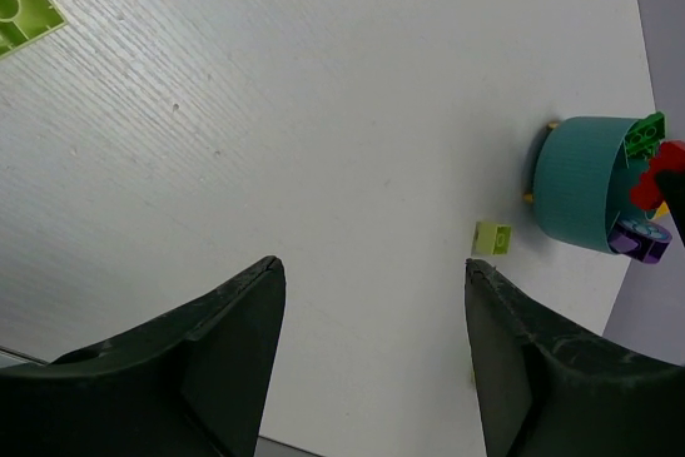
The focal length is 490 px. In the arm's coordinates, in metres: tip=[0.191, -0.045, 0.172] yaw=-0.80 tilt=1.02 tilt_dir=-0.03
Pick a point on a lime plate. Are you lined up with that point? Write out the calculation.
Lime plate: at (21, 3)
Where the gripper would land if it went straight down: (145, 196)
Offset right in the picture ≈ -0.044 m
Offset up in the picture ≈ 0.086 m
Picture right, in the arm's axes = (cos(yaw), sin(yaw)) = (cos(-0.80), sin(-0.80)) = (0.697, -0.717)
Picture up, in the arm's axes = (-sin(yaw), cos(yaw)) = (0.717, 0.697)
Move = offset right × picture right + offset up × picture up = -0.044 × (0.697, -0.717) + 0.086 × (0.717, 0.697) = (0.031, 0.091) m
Target = tip + move = (0.191, -0.045) + (0.031, 0.091) = (0.222, 0.046) m
Distance to move = √(0.031² + 0.091²) = 0.096 m
Lined up (within 0.02 m)? 0.096 ≥ 0.02, so no
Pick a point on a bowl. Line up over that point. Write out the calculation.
Bowl: at (582, 179)
Where the gripper would land if it went straight down: (145, 196)
Offset right in the picture ≈ 0.387 m
Offset up in the picture ≈ -0.034 m, ignoring height (the point only appears above the landing spot because of the viewpoint)
Picture right, in the arm's axes = (cos(yaw), sin(yaw)) = (cos(-0.80), sin(-0.80)) = (0.697, -0.717)
Picture up, in the arm's axes = (-sin(yaw), cos(yaw)) = (0.717, 0.697)
Move = offset right × picture right + offset up × picture up = 0.387 × (0.697, -0.717) + (-0.034) × (0.717, 0.697) = (0.245, -0.301) m
Target = tip + move = (0.191, -0.045) + (0.245, -0.301) = (0.436, -0.346) m
Distance to move = √(0.245² + (-0.301)²) = 0.388 m
Lined up to begin with (within 0.02 m)? 0.388 ≥ 0.02, so no
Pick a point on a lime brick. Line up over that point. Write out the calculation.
Lime brick: at (491, 238)
Where the gripper would land if it went straight down: (145, 196)
Offset right in the picture ≈ 0.307 m
Offset up in the picture ≈ -0.088 m
Picture right, in the arm's axes = (cos(yaw), sin(yaw)) = (cos(-0.80), sin(-0.80)) = (0.697, -0.717)
Picture up, in the arm's axes = (-sin(yaw), cos(yaw)) = (0.717, 0.697)
Move = offset right × picture right + offset up × picture up = 0.307 × (0.697, -0.717) + (-0.088) × (0.717, 0.697) = (0.151, -0.281) m
Target = tip + move = (0.191, -0.045) + (0.151, -0.281) = (0.342, -0.326) m
Distance to move = √(0.151² + (-0.281)²) = 0.319 m
Lined up to begin with (within 0.02 m)? 0.319 ≥ 0.02, so no
